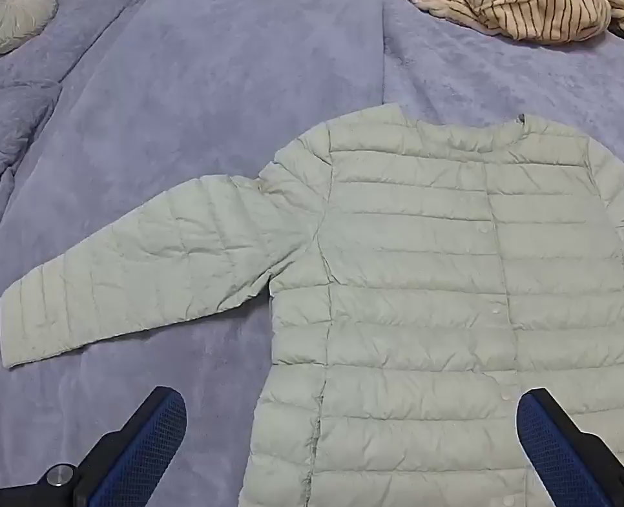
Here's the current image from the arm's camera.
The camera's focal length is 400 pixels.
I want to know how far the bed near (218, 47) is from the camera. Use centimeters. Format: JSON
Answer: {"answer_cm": 62}
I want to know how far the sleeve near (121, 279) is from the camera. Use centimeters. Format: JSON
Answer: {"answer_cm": 41}
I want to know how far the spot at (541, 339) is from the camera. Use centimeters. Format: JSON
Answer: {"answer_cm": 31}
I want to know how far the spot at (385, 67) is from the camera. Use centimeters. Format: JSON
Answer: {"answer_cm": 55}
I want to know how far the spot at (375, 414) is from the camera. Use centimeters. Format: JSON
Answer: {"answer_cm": 28}
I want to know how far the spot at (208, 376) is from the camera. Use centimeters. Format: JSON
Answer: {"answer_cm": 36}
